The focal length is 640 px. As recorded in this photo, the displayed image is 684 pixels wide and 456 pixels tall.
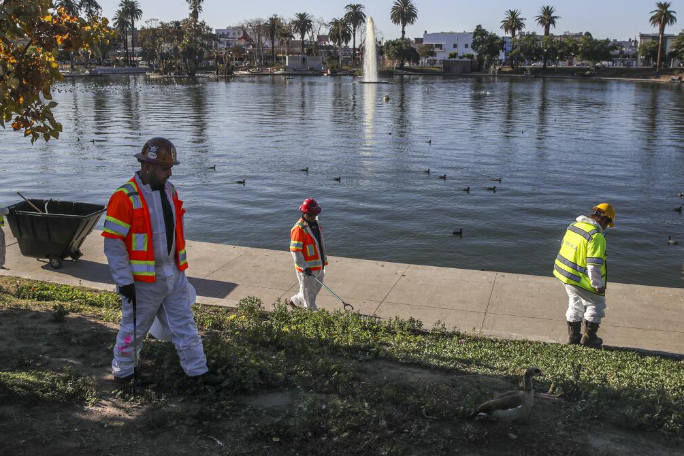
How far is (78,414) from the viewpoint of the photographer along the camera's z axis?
499 centimetres

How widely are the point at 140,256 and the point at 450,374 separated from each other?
319 cm

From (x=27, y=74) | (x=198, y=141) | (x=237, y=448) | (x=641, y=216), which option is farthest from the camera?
(x=198, y=141)

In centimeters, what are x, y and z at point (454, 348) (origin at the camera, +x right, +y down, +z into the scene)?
(130, 139, 726)

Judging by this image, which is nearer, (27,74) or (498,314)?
(27,74)

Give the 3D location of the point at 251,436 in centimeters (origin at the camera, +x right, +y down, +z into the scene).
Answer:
(-68, 156, 472)

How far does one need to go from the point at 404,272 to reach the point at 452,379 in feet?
16.5

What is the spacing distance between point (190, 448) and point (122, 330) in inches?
53.1

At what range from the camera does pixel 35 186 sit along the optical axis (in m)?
22.7

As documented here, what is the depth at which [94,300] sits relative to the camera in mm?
8655

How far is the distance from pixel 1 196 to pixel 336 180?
11299 millimetres

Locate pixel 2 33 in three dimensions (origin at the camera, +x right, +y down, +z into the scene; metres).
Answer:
(-3.17, -1.82, 6.03)

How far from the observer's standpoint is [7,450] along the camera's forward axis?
14.6 feet

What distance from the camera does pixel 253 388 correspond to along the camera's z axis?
17.9 feet

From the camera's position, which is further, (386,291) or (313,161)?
(313,161)

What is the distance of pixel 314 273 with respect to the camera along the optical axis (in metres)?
8.90

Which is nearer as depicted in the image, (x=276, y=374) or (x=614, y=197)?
(x=276, y=374)

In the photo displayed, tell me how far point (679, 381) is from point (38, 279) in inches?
359

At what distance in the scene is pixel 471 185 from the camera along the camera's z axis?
23431 mm

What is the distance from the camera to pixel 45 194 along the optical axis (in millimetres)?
21227

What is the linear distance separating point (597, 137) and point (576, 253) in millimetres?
31407

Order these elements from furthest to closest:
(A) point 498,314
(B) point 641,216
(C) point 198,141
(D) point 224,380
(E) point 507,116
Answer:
(E) point 507,116
(C) point 198,141
(B) point 641,216
(A) point 498,314
(D) point 224,380

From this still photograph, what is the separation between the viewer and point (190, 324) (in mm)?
5533
